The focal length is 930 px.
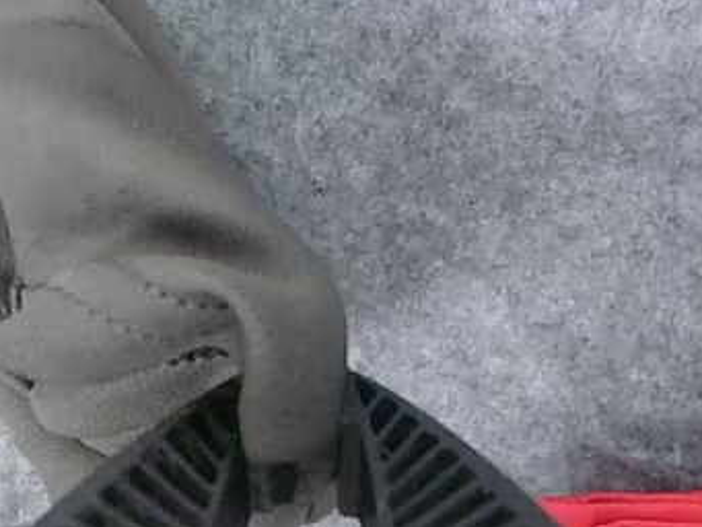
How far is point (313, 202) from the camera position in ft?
0.809

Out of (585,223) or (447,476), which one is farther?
(585,223)

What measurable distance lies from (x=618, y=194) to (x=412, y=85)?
0.064m

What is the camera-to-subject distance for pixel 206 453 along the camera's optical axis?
0.114m

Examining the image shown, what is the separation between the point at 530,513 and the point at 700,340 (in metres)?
0.177

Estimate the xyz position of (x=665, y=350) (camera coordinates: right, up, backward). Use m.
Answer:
(0.088, -0.025, -0.258)

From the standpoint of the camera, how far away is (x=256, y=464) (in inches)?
4.94

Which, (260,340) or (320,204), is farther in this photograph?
(320,204)

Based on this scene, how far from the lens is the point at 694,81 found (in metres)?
0.251

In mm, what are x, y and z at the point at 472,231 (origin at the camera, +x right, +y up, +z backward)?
(33, 9, -251)

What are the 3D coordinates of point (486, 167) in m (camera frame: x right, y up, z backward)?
(0.037, 0.026, -0.249)

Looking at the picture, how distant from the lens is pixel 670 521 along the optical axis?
0.222m

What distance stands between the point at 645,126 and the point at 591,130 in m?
0.015

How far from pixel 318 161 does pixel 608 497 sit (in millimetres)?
114

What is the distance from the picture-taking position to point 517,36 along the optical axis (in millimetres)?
246

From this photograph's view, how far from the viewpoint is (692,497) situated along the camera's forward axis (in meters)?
0.230

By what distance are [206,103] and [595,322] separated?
121 millimetres

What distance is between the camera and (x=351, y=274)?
0.820 ft

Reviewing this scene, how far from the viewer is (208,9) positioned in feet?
0.786

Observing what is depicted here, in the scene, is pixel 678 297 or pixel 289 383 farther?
pixel 678 297

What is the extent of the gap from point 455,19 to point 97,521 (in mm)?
181
